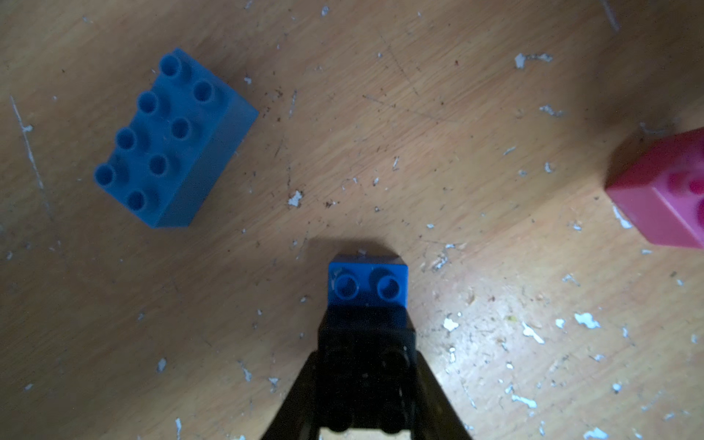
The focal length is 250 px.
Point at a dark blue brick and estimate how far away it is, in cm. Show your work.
Position in the image: (177, 144)
Opposite edges: (131, 211), (216, 77)
Apparent size = sqrt((216 - 131)**2 + (211 - 77)**2) = 159 px
Real size ~ 5.7 cm
Depth = focal length * real size / apparent size = 250 * 5.7 / 159 = 9.0 cm
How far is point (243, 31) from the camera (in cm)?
11.0
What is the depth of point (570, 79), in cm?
10.6
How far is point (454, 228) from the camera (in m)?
0.110
